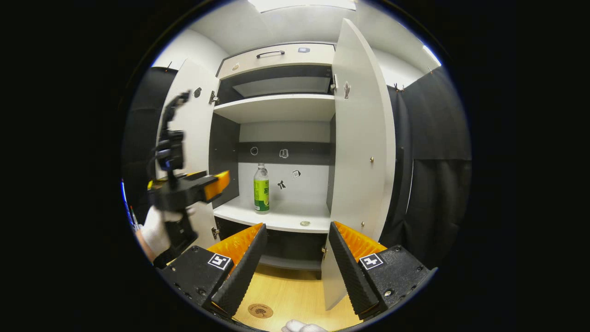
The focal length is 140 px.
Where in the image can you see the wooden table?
(295, 294)

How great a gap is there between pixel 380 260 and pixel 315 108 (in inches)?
21.09

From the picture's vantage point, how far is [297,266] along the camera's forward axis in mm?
407

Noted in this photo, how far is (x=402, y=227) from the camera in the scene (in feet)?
2.871

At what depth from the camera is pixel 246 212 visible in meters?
0.503

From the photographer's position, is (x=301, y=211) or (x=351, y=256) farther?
(x=301, y=211)

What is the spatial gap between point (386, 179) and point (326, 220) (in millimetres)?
387

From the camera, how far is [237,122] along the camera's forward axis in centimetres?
64.2

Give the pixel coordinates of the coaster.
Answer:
[260, 310]

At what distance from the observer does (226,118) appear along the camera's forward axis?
541 millimetres

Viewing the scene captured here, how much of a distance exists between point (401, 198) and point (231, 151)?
1.284 m

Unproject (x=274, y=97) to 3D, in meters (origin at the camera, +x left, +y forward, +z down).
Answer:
(0.066, 0.378, -0.292)

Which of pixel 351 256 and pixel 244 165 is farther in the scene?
pixel 244 165

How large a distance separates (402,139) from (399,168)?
0.283 meters

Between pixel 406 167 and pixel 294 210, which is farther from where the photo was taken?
pixel 406 167

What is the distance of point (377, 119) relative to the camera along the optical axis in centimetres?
14.1

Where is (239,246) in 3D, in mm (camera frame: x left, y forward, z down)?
(47, 96, 66)

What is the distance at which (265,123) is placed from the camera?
2.207ft

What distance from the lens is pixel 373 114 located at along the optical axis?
0.151 meters
